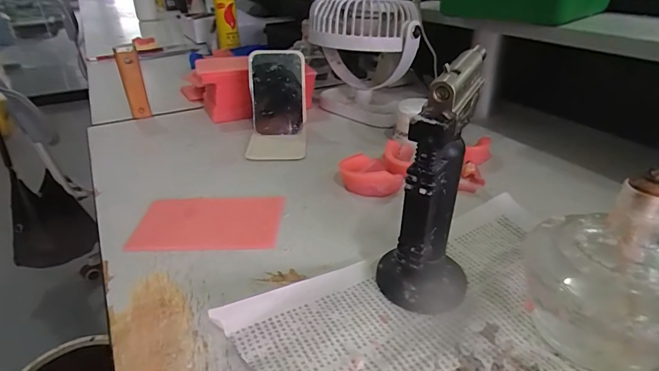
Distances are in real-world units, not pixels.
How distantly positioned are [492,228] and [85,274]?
1.47 meters

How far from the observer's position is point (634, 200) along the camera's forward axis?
204 mm

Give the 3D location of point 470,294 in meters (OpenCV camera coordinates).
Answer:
(0.095, 0.074, 0.271)

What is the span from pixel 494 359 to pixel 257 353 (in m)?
0.13

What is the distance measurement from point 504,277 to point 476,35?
15.79 inches

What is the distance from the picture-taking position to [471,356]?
22.8 centimetres

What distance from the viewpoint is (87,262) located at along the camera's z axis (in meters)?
1.39

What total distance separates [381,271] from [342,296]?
0.114 ft

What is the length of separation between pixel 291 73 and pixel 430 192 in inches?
13.04

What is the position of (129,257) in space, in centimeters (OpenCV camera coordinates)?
(-15.2, 5.5, 30.6)

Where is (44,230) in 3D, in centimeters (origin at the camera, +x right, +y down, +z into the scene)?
(-86.1, 13.6, 121.1)

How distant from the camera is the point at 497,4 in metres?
0.53

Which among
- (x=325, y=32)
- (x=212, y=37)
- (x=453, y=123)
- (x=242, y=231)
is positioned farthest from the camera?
(x=212, y=37)

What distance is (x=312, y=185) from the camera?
421 millimetres

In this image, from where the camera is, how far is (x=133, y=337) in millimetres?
241

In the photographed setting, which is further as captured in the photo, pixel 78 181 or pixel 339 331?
pixel 78 181

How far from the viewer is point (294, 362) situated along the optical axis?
0.733 ft

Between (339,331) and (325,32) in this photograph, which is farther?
(325,32)

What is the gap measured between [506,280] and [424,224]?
0.10m

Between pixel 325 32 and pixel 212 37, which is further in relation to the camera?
pixel 212 37

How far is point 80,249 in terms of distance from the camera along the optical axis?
1280 mm

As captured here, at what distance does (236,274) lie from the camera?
28.7 centimetres

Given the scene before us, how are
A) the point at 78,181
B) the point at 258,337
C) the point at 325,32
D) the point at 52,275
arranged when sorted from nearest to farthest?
the point at 258,337 < the point at 325,32 < the point at 78,181 < the point at 52,275
